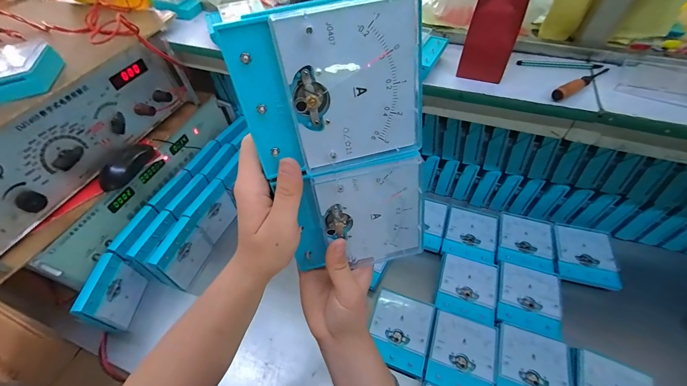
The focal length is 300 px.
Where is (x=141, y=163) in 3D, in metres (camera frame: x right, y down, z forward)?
(-0.380, -0.056, 0.565)

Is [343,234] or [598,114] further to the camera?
[598,114]

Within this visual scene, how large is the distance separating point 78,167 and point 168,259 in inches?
8.79

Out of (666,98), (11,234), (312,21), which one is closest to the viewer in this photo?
(312,21)

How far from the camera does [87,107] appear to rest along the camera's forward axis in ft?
1.698

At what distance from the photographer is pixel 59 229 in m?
0.495

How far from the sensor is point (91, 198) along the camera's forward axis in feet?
1.729

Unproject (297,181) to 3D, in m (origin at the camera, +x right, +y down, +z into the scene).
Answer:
(-0.031, -0.008, 0.204)

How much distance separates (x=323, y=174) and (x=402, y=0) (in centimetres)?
11.4

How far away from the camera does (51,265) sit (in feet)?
1.581

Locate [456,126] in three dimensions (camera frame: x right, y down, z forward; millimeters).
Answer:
(215, -126, 572)

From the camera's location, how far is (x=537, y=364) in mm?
450

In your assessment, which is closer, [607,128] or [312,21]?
[312,21]

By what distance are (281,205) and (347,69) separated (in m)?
0.097

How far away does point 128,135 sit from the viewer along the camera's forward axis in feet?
1.932

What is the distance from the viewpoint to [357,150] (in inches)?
8.28

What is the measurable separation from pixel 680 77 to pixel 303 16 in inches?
22.25

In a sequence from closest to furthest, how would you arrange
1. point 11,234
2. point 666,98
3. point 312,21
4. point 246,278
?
point 312,21, point 246,278, point 666,98, point 11,234

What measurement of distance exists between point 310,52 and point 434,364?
0.480 metres

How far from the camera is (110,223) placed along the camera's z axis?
567mm

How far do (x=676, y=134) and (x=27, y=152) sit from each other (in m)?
0.915

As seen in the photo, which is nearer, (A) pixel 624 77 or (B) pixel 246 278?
(B) pixel 246 278

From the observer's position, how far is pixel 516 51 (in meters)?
0.502
